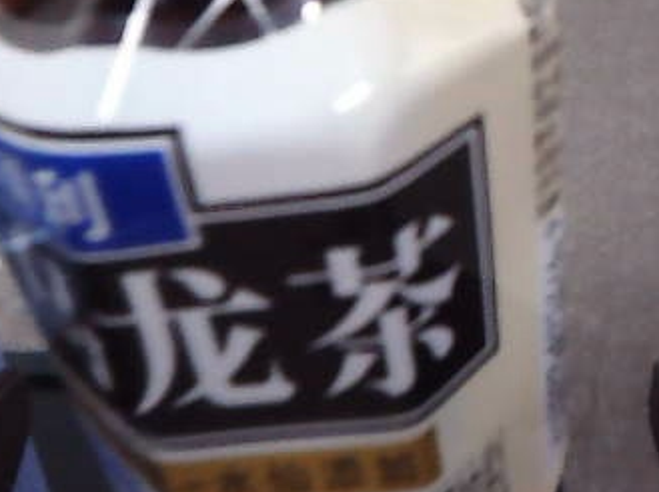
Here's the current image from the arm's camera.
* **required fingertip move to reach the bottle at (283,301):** Left: 6 mm, up: 34 mm, back: 36 mm
